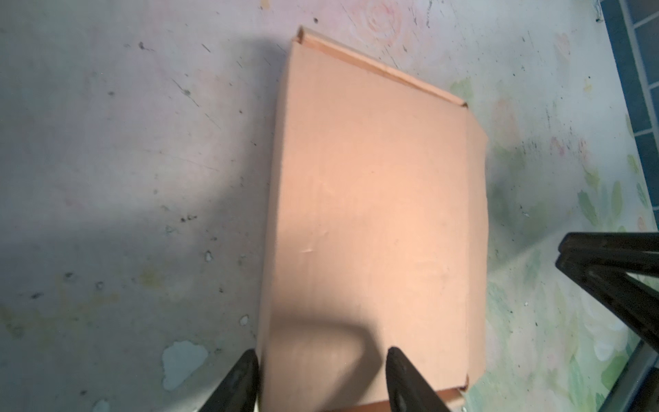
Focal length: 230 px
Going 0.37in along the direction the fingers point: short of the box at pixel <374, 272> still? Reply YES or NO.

YES

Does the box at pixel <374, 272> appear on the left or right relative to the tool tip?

Right

